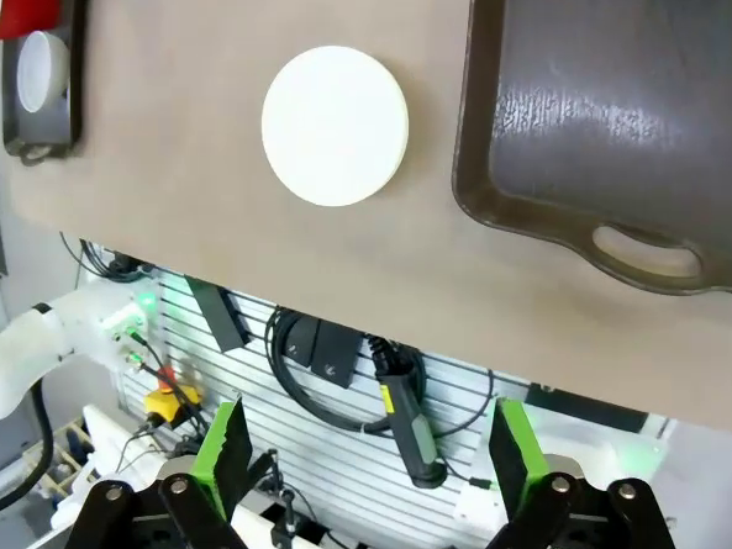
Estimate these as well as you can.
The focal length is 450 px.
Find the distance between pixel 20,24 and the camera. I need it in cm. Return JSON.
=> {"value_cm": 39.1}
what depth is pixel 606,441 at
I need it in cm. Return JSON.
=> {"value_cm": 45.3}
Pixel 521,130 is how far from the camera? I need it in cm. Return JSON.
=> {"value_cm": 28.4}
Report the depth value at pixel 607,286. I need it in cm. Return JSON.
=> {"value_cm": 29.4}
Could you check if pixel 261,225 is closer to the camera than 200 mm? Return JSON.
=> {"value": false}
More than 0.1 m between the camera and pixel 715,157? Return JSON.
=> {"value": true}
